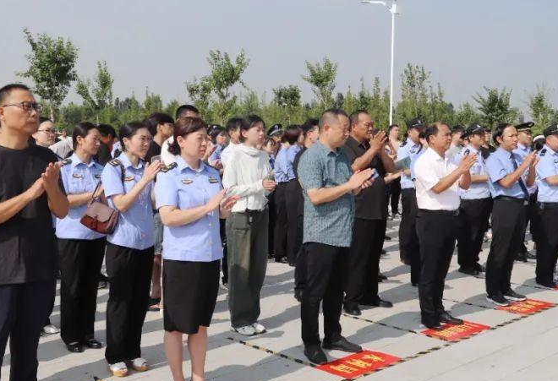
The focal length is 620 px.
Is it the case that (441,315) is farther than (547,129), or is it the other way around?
(547,129)

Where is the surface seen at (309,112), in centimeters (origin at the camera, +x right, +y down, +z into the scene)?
(131, -339, 2712)

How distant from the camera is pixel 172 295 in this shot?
3648mm

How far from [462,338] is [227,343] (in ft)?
6.42

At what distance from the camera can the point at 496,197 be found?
6.60 meters

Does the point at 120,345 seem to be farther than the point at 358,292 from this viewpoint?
No

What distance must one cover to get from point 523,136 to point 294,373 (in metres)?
5.24

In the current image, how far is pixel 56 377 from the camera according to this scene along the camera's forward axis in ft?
13.7

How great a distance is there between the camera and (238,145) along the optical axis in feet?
17.8

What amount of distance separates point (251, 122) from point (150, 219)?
147 centimetres

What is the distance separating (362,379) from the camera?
4.31 metres

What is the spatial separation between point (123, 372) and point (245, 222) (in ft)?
5.48

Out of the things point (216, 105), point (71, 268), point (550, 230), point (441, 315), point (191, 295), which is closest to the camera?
point (191, 295)

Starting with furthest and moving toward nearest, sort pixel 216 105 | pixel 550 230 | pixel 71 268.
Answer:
pixel 216 105
pixel 550 230
pixel 71 268

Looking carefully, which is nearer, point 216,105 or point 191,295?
point 191,295

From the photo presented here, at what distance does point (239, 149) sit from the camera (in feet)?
17.6

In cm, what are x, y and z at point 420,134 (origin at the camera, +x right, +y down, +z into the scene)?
(204, -81, 922)

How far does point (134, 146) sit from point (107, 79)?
19548 millimetres

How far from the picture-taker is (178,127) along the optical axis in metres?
3.76

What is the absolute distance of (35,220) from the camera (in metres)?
2.88

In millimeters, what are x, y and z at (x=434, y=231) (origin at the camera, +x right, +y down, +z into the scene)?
(1305, 349, 5417)

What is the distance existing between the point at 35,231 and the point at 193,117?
1.27 meters

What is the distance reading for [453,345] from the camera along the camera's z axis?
513cm
